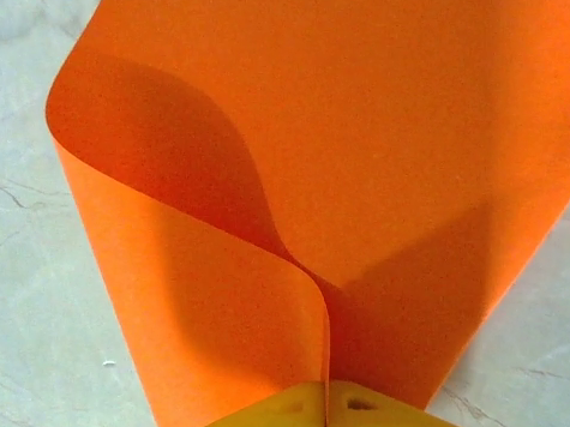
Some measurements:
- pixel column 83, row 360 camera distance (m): 0.126
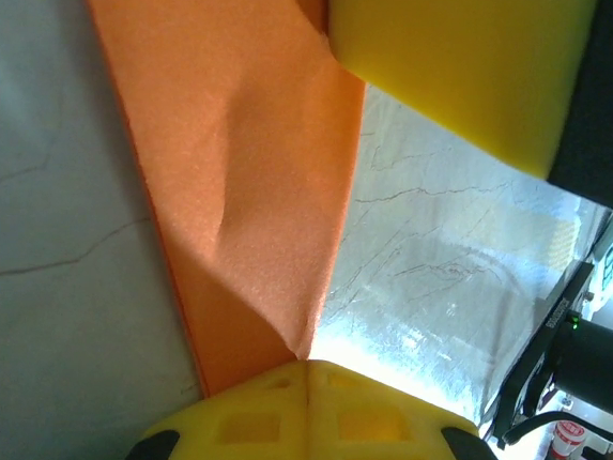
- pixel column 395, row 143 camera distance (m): 0.096
